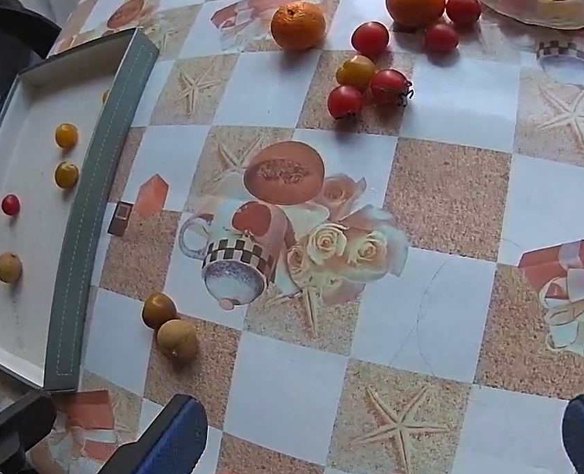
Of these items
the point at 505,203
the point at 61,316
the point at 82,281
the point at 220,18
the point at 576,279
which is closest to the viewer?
the point at 576,279

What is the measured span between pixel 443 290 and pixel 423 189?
58 millimetres

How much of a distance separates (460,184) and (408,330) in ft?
0.277

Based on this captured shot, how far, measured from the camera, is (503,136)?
0.215 m

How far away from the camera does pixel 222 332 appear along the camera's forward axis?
0.250m

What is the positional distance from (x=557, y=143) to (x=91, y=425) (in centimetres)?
36.6

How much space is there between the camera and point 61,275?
27.4cm

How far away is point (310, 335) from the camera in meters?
0.228

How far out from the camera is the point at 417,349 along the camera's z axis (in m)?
0.205

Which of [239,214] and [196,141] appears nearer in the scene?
[239,214]

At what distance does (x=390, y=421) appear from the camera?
20.0 centimetres

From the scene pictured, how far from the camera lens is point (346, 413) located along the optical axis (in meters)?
0.210

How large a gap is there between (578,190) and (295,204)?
163mm

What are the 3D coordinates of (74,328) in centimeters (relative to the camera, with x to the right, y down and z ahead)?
(-16.8, 6.3, 28.8)

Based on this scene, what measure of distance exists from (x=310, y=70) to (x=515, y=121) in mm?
138

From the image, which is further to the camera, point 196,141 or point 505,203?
point 196,141

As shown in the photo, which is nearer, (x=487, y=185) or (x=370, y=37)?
(x=487, y=185)

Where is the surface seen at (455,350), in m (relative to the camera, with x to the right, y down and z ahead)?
(0.082, 0.057, 0.197)

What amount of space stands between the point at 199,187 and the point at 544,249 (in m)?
0.217

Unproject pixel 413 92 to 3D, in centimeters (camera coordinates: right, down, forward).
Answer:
(6.9, -8.9, 23.8)

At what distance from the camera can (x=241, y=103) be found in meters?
0.288

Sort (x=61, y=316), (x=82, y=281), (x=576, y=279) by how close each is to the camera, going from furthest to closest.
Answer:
(x=82, y=281), (x=61, y=316), (x=576, y=279)

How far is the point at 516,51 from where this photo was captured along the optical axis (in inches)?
8.84
